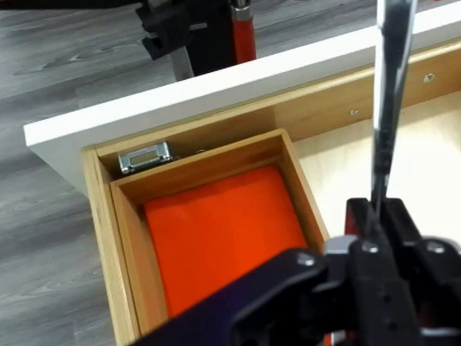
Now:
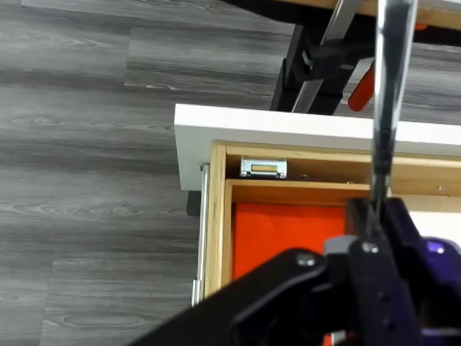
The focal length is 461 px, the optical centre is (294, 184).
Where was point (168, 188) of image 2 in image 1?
hidden
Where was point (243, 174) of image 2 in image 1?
[125, 171]
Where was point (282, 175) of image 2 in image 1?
[166, 157]
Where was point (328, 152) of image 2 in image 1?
[205, 116]
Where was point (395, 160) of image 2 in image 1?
[279, 99]
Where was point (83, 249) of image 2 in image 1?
[98, 311]
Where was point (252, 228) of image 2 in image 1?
[167, 223]
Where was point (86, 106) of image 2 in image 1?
[57, 177]
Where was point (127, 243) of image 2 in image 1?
hidden
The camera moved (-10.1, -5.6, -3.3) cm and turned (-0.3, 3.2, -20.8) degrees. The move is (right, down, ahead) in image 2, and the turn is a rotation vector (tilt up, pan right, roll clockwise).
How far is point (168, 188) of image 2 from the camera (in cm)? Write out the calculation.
Same point in image 1: hidden, so can't triangulate
Depth ~ 124.2 cm
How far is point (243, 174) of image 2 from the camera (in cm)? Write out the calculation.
Same point in image 1: (125, 171)
Lens distortion: small
With the camera's turn undone = (125, 171) rotated by (0.3, -3.2, 20.8) degrees = (112, 103)
Shift in x = 112 - 243 = -131 px
Pixels from centre = 112 - 294 = -182 px
Depth = (focal length * move right - pixels from centre * move ahead) / shift = (461 * (-10.1) - (-182) * (-3.3)) / (-131) = (-4656.1 - 600.6) / (-131) = -5256.7 / (-131) = 40.1 cm
